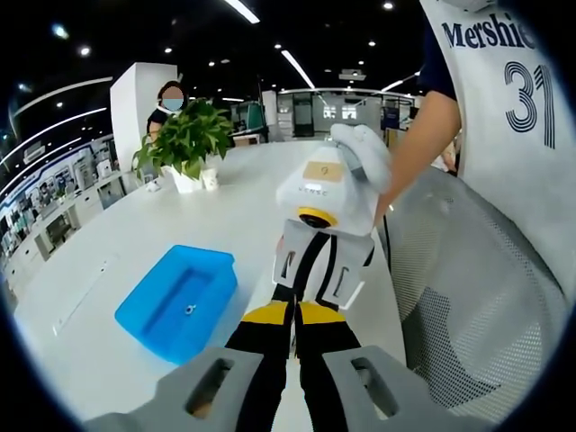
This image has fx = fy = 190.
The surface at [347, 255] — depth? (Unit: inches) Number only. 6
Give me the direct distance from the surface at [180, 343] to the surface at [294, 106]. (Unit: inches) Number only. 227
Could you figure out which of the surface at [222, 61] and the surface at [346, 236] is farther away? surface at [222, 61]
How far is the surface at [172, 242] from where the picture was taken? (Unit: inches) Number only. 15
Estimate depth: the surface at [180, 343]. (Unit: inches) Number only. 5
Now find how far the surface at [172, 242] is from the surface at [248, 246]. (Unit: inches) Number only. 8
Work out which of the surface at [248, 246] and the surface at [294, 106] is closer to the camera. surface at [248, 246]
